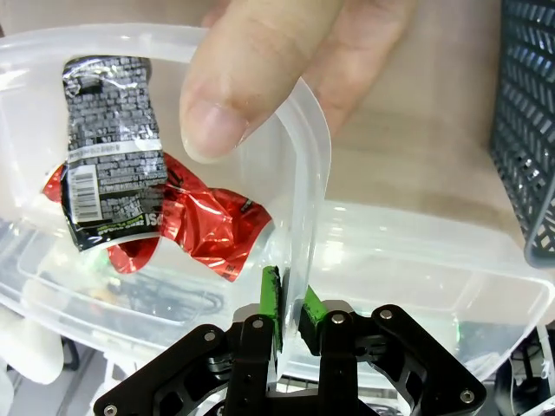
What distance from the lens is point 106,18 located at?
228mm

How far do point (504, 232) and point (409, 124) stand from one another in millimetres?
181

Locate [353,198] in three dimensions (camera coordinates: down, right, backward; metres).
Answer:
(-0.016, 0.075, -0.310)

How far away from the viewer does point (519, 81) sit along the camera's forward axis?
0.166 m

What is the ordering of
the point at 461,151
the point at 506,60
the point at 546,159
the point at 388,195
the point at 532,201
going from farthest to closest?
the point at 388,195 → the point at 461,151 → the point at 506,60 → the point at 532,201 → the point at 546,159

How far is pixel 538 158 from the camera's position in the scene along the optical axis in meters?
0.149

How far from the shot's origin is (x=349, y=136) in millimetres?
268

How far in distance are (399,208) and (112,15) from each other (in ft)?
1.127

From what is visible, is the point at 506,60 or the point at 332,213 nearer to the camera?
the point at 506,60

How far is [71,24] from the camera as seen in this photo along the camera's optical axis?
23.3 cm

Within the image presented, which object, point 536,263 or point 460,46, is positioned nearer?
point 536,263

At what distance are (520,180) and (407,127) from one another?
4.25 inches

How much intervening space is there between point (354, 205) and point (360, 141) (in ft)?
0.235

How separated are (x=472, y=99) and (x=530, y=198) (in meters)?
0.102

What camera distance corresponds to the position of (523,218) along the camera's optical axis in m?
0.173

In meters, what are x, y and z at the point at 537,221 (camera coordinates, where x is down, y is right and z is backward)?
(0.004, 0.160, -0.148)

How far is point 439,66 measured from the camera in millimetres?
208

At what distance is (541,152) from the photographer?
144 millimetres

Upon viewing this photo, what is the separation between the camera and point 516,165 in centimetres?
18.6

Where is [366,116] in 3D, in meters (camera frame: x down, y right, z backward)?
(-0.084, 0.075, -0.253)

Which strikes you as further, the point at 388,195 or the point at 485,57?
the point at 388,195

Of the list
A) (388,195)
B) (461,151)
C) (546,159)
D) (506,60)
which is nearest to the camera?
(546,159)

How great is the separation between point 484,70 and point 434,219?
0.530 feet
